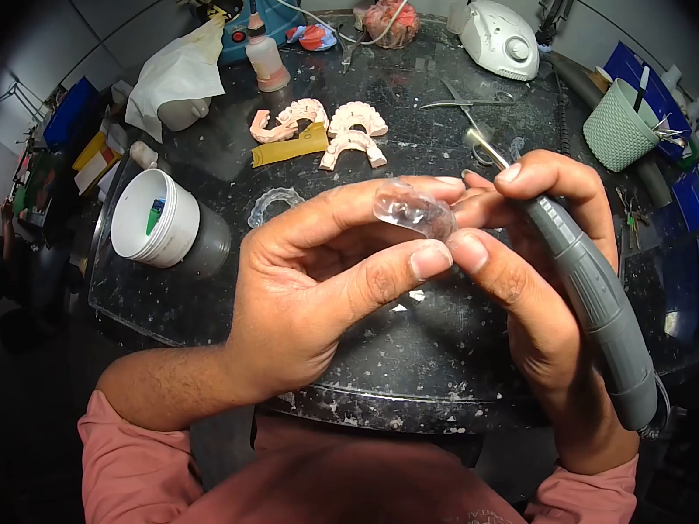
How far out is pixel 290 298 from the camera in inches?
4.51

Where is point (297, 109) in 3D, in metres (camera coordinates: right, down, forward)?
(-0.060, -0.172, 0.263)

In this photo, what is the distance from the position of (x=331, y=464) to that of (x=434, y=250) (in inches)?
10.61

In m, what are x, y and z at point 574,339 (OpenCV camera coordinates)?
(0.099, 0.034, 0.084)

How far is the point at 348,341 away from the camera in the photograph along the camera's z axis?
21.7 cm

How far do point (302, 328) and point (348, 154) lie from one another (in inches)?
8.04

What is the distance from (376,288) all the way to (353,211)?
31 mm

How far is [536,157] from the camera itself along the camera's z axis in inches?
3.02

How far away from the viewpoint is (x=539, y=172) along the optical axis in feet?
0.25

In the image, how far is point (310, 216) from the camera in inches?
4.12

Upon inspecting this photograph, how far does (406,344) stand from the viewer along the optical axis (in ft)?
0.70

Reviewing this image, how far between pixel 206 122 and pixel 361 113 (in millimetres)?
222

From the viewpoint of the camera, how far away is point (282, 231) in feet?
0.36

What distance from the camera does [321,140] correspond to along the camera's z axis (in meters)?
0.26

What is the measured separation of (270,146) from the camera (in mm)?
259

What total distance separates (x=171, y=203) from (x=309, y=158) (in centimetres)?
14.4

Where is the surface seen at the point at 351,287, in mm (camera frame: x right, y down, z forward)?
(1, 10, 105)
